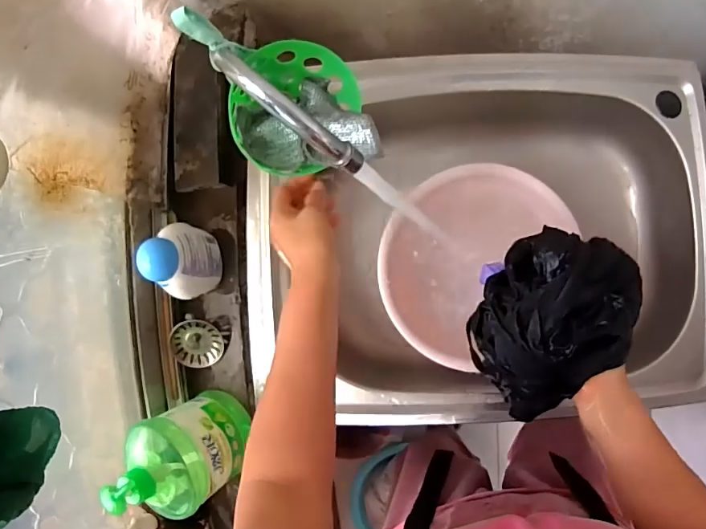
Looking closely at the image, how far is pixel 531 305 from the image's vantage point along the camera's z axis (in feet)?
1.292

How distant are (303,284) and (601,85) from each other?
17.62 inches

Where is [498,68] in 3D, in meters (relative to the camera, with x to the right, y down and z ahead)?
(0.180, -0.250, 0.578)

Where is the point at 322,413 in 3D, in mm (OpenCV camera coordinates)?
(-29, 132, 429)

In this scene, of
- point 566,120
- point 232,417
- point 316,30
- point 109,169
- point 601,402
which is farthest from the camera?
point 316,30

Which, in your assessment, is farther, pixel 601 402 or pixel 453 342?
pixel 453 342

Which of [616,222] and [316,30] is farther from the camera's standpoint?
[316,30]

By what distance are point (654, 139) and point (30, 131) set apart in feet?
2.609

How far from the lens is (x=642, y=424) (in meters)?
0.395

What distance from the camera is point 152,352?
0.623m

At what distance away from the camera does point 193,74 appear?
0.628 meters

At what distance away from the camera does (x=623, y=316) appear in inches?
15.21

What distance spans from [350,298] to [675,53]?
0.786m

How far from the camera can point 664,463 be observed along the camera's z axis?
0.366 m

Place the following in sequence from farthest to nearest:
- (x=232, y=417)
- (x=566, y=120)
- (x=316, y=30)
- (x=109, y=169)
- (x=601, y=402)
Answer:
1. (x=316, y=30)
2. (x=566, y=120)
3. (x=232, y=417)
4. (x=109, y=169)
5. (x=601, y=402)

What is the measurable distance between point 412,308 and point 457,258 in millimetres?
92

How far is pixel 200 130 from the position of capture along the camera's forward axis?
63.3 centimetres

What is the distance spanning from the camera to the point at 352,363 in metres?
0.657

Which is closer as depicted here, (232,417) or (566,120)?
(232,417)

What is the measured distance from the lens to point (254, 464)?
385mm

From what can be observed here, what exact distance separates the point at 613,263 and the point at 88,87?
1.905 feet

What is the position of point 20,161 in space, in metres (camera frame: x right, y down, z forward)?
(-0.335, -0.097, 0.404)

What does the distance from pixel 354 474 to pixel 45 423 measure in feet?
3.119
